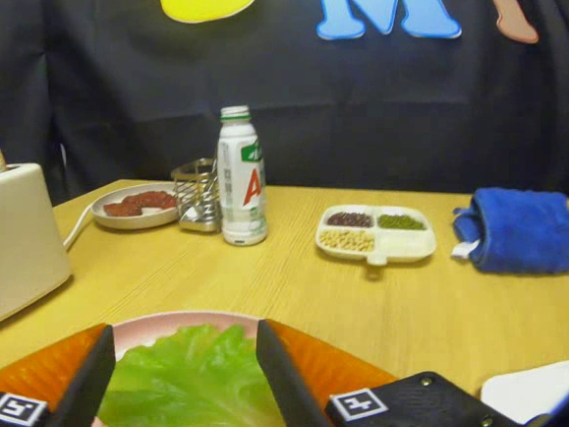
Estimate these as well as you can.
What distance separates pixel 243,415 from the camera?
Relative to the camera, pixel 243,415 sits at a depth of 15.0 cm.

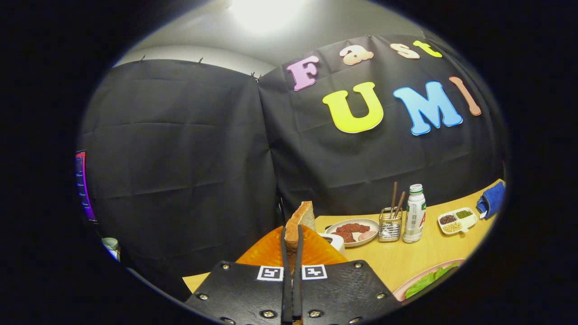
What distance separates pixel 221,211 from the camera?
Relative to the camera, pixel 221,211 sits at a depth of 60.1 cm.

